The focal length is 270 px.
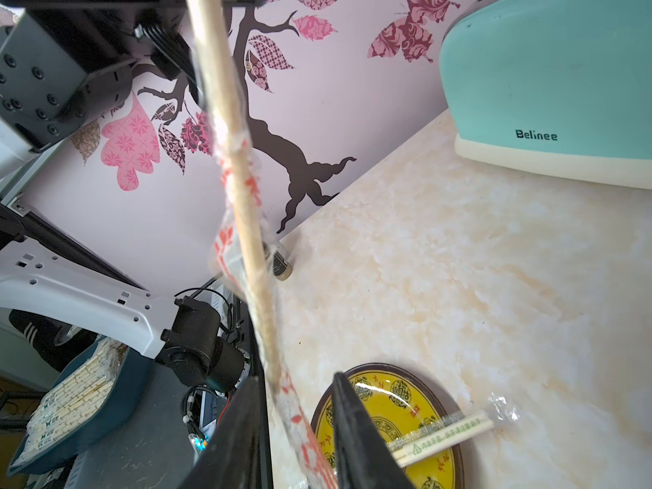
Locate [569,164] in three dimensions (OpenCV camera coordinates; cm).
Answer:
(26.4, -8.2, 33.2)

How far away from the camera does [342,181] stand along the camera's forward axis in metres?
0.672

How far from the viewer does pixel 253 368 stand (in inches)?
16.85

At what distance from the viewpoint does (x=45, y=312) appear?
267 millimetres

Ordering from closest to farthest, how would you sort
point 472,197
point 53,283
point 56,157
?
point 53,283 → point 472,197 → point 56,157

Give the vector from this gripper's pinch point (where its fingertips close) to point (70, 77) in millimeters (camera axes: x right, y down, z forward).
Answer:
(-135, -137, 41)

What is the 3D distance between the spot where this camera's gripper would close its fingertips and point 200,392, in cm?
45.9

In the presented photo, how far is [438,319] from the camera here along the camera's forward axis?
334mm

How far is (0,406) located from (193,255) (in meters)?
1.124

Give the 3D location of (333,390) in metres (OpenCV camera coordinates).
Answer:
(0.002, 0.044, 0.090)

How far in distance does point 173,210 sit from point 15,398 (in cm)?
125.6

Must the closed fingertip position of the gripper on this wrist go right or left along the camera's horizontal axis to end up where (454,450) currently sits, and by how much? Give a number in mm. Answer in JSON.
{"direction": "right", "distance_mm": 115}

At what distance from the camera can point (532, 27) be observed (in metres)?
0.269

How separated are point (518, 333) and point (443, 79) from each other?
1.016 feet

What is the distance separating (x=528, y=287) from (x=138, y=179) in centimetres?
67.0

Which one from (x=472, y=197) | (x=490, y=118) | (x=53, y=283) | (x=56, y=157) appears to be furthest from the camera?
(x=56, y=157)

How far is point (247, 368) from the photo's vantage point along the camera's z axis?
432mm

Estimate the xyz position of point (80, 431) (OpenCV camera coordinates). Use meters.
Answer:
(-0.474, 0.337, 0.484)

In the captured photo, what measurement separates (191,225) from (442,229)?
0.530m

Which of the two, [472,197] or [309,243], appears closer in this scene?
[472,197]

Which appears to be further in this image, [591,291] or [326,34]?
[326,34]

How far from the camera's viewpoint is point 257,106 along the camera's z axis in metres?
0.536

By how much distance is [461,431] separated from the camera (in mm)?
244

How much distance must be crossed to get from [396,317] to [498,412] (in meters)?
0.129

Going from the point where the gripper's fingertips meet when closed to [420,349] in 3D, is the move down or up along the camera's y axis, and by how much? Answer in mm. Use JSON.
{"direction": "down", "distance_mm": 60}

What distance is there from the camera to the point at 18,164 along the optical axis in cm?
17.2

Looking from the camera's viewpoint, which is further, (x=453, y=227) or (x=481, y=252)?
(x=453, y=227)
